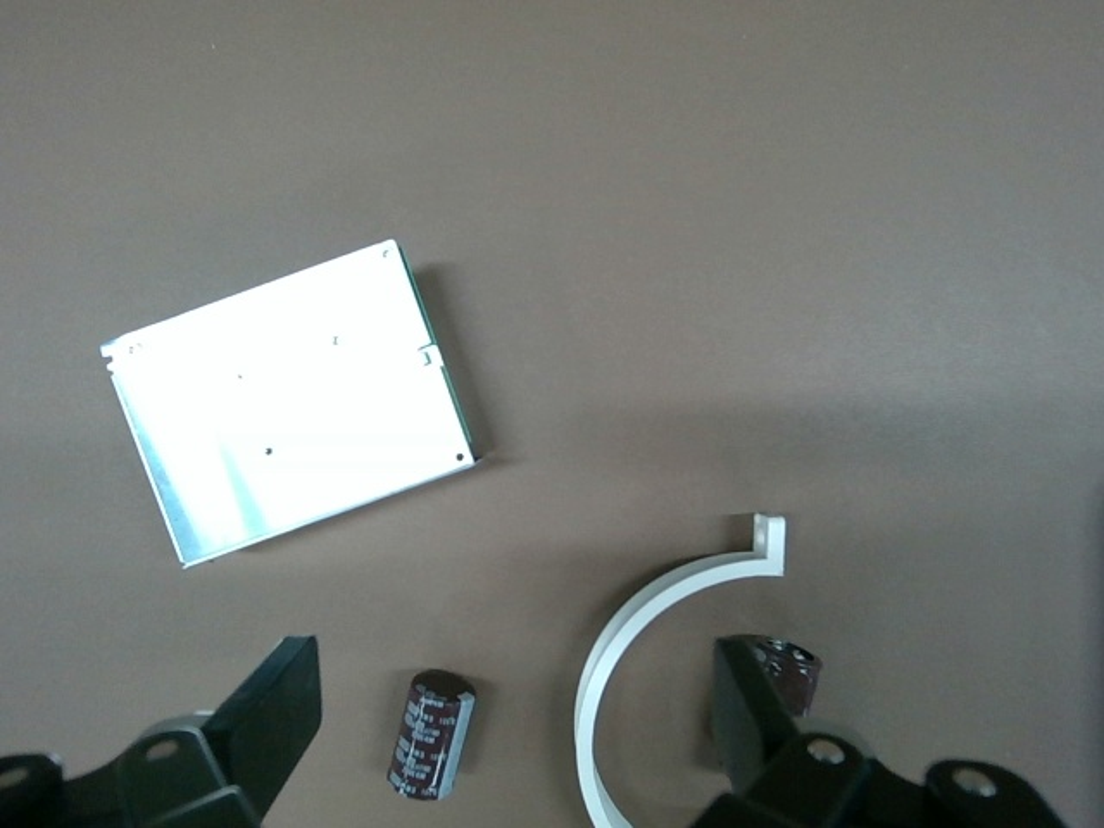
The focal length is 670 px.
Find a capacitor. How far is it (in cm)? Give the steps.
Pixel: (439, 699)
Opposite edges: (401, 727), (463, 743)
Span in pixels = sqrt((463 - 401)**2 + (743 - 727)**2) = 64 px
True span ~ 2.8 cm
Depth = focal length * true span / span in pixels = 670 * 2.8 / 64 = 29.3 cm
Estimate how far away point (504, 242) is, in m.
0.31
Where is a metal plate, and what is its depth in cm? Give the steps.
Pixel: (288, 404)
Opposite edges: (141, 456), (437, 350)
Span in pixels = sqrt((437 - 141)**2 + (456 - 350)**2) = 314 px
True span ~ 12.9 cm
Depth = focal length * true span / span in pixels = 670 * 12.9 / 314 = 27.5 cm
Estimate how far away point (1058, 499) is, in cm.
31.7
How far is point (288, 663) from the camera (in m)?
0.14
